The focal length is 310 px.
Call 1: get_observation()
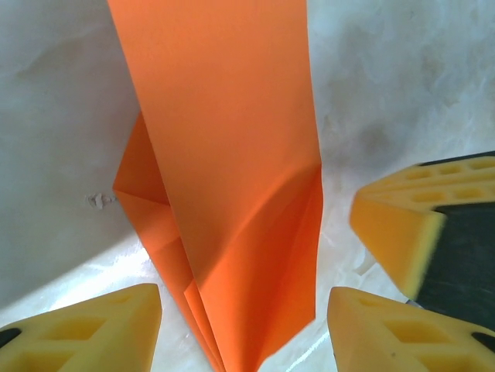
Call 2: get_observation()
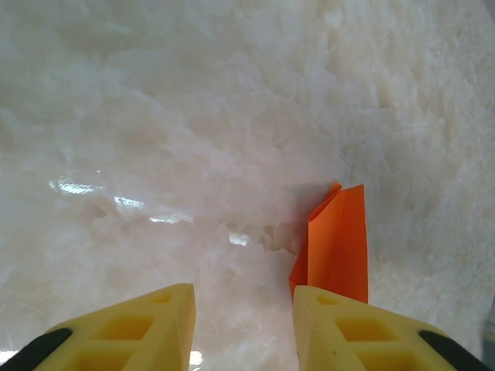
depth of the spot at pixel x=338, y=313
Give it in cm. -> 7
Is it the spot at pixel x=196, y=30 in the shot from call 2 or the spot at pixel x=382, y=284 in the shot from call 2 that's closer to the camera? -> spot at pixel x=196, y=30 in the shot from call 2
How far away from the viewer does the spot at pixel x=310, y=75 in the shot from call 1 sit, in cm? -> 14
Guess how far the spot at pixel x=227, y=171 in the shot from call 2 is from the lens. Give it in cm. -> 23
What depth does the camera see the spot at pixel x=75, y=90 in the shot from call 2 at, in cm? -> 17
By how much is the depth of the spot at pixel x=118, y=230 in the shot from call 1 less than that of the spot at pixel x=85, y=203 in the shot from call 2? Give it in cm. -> 6
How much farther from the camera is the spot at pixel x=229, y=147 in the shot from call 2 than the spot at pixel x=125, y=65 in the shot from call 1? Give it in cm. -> 12
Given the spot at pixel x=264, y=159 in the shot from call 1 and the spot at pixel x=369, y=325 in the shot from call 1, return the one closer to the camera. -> spot at pixel x=369, y=325 in the shot from call 1
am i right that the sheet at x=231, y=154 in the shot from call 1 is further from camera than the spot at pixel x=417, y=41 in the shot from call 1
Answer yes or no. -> no
